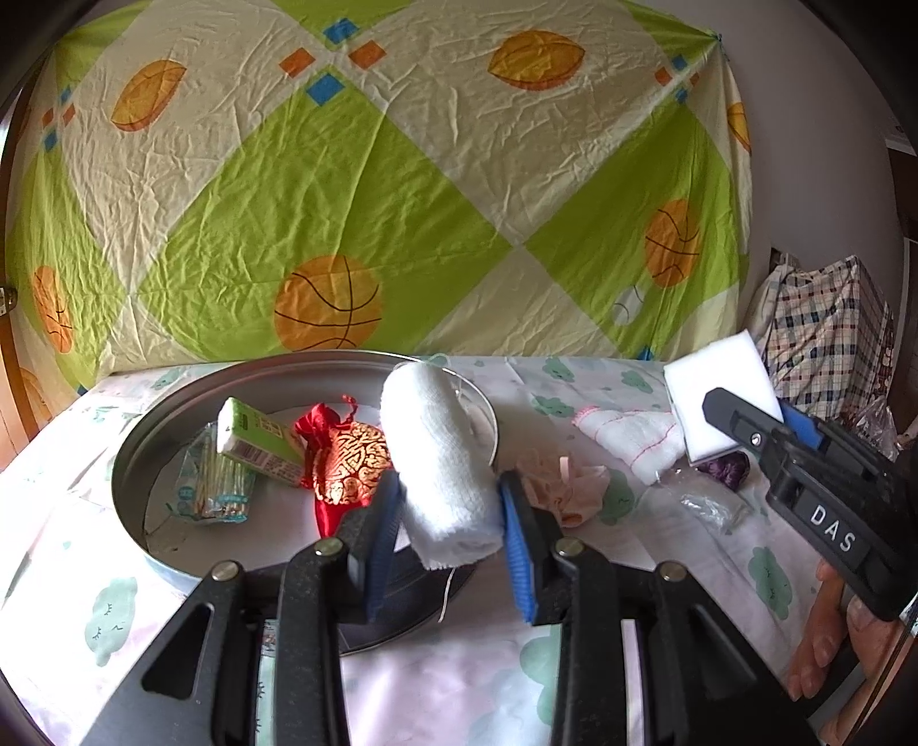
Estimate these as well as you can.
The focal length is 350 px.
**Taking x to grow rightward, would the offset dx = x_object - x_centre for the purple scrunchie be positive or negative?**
positive

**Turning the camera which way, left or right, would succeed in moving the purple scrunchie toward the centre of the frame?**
right

